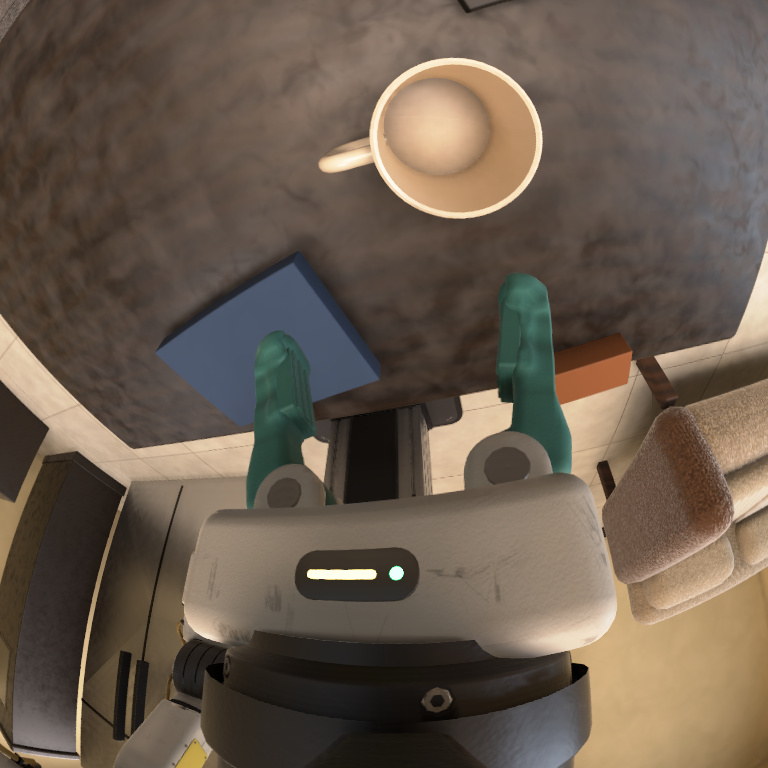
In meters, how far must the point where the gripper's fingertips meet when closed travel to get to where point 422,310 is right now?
0.220

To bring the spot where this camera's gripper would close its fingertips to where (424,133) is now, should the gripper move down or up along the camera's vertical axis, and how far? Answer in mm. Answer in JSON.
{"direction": "up", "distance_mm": 162}

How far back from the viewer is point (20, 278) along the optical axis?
264 millimetres

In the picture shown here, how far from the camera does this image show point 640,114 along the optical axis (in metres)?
0.163

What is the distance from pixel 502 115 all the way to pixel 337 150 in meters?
0.111

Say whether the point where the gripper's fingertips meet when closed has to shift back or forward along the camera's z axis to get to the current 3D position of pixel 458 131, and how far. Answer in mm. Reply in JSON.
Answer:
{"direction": "forward", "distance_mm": 79}

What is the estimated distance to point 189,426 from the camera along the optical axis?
0.497 m

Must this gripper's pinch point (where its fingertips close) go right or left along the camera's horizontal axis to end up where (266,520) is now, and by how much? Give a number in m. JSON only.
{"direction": "left", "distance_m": 0.025}

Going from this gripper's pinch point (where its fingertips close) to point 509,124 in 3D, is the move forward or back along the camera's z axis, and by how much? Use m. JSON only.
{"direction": "forward", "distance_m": 0.038}

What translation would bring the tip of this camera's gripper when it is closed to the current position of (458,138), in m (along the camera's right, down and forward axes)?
(0.051, -0.161, 0.083)

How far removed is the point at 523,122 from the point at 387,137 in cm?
10.8

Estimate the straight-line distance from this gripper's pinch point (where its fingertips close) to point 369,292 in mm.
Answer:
209

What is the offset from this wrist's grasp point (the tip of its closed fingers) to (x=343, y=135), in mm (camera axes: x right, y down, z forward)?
(-35, -166, 89)

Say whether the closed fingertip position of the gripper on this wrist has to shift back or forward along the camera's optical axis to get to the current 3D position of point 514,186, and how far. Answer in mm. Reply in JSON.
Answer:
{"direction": "forward", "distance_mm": 37}

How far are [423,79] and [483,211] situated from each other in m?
0.121

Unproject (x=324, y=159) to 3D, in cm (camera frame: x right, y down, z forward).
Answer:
(-3.4, -12.7, 16.3)

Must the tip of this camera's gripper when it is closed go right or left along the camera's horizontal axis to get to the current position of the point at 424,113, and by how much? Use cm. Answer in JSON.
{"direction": "right", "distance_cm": 2.5}

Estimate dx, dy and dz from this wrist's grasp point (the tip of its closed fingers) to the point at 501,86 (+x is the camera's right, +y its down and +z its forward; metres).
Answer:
(0.057, -0.134, 0.002)

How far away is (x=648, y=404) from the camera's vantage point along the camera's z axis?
1179 millimetres

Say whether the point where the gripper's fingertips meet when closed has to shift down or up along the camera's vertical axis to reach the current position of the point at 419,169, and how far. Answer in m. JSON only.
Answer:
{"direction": "up", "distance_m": 0.142}
